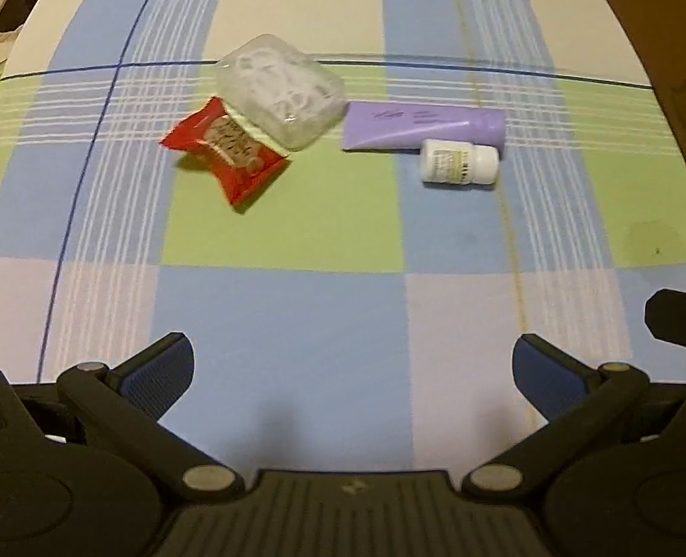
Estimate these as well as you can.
point-to-point distance the surface at [502, 371]–the surface at [300, 360]:
114 millimeters
measured depth of the surface at [20, 304]:
267 millimeters
the surface at [20, 304] / the surface at [540, 284] distance:
329 millimeters
further back: the surface at [200, 412] or the surface at [148, 213]:
the surface at [148, 213]
camera-to-surface at [502, 371] distance:
267 millimeters
